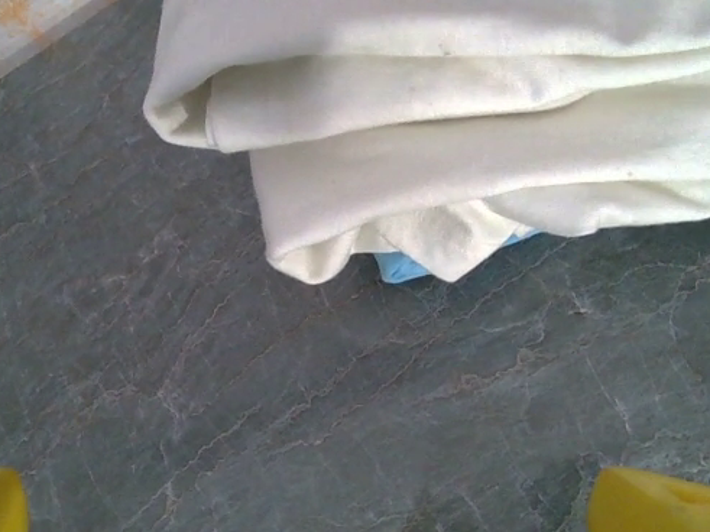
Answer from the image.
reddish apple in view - Nope.
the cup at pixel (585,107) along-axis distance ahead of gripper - Not visible.
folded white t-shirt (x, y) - (459,41)
